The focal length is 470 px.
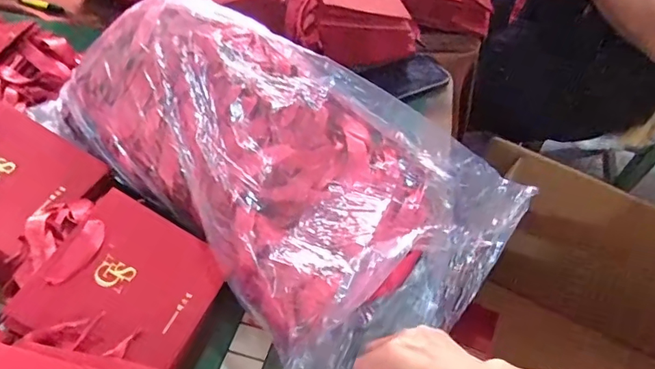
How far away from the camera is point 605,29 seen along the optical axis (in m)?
0.743

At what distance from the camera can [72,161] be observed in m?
0.547

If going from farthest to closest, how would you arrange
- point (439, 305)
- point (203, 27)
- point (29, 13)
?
point (29, 13) → point (203, 27) → point (439, 305)

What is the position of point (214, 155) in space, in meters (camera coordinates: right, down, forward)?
(-0.110, -0.028, 0.465)

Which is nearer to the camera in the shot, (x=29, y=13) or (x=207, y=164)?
(x=207, y=164)

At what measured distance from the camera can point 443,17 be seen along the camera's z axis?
2.498ft

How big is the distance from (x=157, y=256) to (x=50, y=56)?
388 mm

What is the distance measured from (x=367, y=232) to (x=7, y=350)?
0.980ft

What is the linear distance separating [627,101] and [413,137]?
1.738ft

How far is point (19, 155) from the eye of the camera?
20.58 inches

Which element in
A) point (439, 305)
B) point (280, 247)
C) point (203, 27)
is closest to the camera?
point (280, 247)

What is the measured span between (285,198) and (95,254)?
181 mm

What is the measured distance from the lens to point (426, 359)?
1.218ft

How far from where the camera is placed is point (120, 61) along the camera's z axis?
1.808 ft

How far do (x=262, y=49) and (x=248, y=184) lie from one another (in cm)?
18.4

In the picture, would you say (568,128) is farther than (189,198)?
Yes

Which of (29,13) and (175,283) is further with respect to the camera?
(29,13)

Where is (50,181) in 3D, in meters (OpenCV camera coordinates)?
(-0.304, -0.002, 0.529)

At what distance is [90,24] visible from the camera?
2.704 feet

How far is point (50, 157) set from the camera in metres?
0.538

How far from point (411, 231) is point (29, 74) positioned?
1.770 ft

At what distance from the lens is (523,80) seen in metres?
0.869

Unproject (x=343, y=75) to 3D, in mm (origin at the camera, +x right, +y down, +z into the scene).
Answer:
(18, -118, 520)
